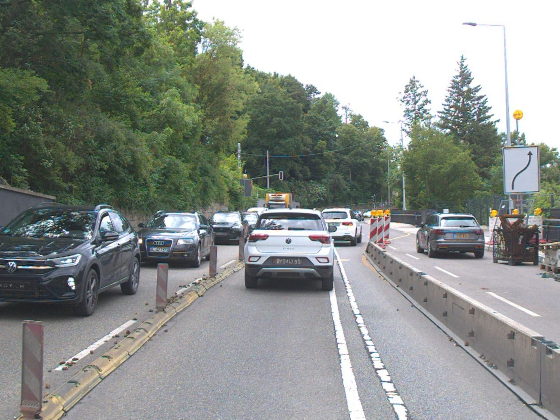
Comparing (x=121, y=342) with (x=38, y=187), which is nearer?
(x=121, y=342)

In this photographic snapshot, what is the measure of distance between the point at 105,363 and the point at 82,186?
16128 mm

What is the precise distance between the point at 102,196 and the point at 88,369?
17351 millimetres

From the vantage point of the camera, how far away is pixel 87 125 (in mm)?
22568

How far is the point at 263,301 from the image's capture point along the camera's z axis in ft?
39.3

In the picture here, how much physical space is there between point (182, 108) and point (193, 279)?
21.1 meters

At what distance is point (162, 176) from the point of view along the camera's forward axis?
101 ft

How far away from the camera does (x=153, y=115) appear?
3346cm

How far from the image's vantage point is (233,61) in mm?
48138

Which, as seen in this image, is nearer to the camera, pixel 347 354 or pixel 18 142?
pixel 347 354

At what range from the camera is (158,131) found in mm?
33035

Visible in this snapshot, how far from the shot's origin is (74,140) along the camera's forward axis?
24.0 meters

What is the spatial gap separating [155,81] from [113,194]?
1374cm

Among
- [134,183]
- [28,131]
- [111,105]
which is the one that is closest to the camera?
[28,131]

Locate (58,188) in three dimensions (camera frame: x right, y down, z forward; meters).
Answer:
(-6.98, -0.66, 21.72)

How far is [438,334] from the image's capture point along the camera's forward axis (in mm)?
8899

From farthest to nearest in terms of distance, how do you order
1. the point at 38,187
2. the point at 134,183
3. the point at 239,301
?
the point at 134,183
the point at 38,187
the point at 239,301

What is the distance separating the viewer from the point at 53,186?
71.3ft

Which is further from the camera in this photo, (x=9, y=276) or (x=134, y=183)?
(x=134, y=183)

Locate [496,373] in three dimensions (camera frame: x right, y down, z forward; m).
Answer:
(2.11, 1.52, 6.83)

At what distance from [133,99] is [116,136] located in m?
8.35

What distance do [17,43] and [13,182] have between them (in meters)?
4.98

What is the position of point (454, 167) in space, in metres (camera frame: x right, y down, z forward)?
(14.87, -3.46, 59.59)
